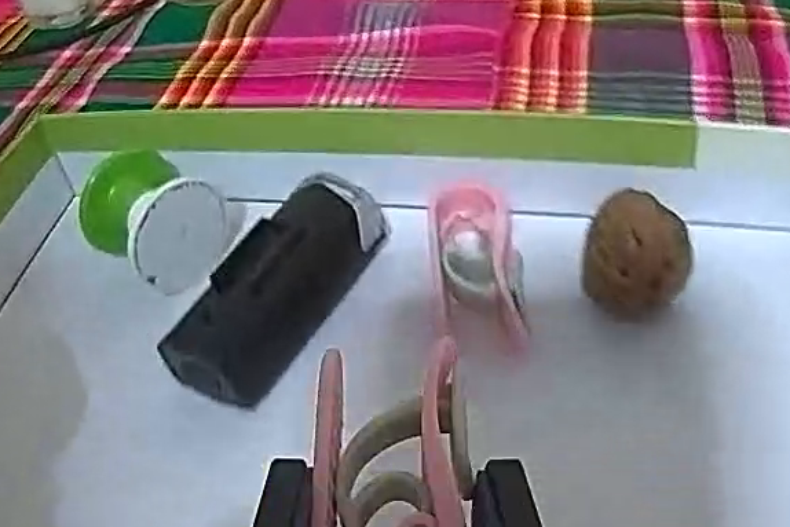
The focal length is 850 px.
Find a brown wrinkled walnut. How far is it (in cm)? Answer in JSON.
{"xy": [640, 241], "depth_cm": 19.1}
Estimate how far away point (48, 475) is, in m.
0.200
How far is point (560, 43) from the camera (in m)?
0.295
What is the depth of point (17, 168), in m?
0.247
